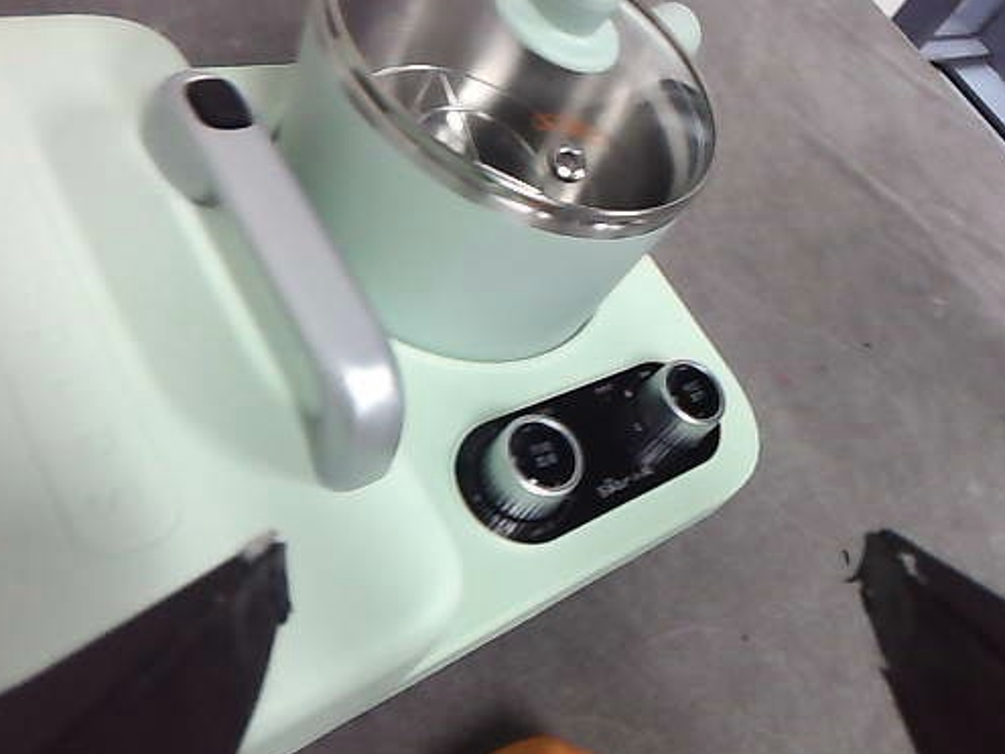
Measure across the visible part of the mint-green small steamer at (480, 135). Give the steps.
True size: about 14.8 cm
Endpoints: (294, 87), (695, 192)
Size in pixels = sqrt((695 - 294)^2 + (192 - 87)^2) = 415 px
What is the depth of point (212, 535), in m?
0.247
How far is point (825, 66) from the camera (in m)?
0.790
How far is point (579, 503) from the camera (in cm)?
34.4
